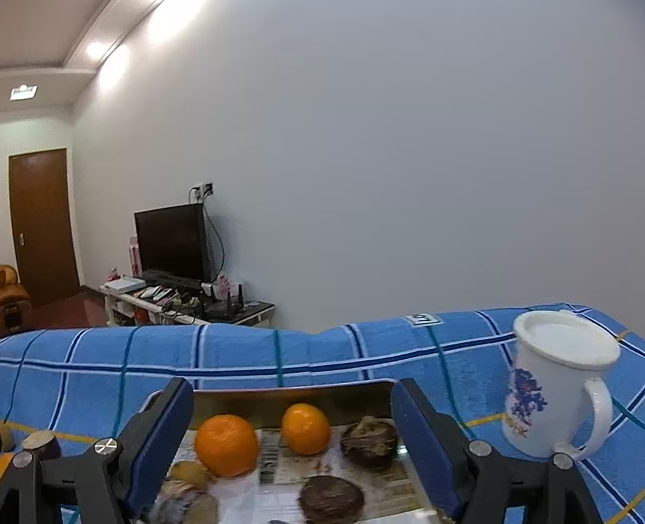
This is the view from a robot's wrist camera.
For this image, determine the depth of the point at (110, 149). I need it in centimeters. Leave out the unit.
237.6

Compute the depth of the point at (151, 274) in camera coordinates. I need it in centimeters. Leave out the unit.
193.6

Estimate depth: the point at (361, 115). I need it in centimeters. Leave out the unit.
118.9

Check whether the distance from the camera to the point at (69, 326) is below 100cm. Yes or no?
No.

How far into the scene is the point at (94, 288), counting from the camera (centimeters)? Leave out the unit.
312.4

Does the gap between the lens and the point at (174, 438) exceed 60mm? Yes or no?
Yes.

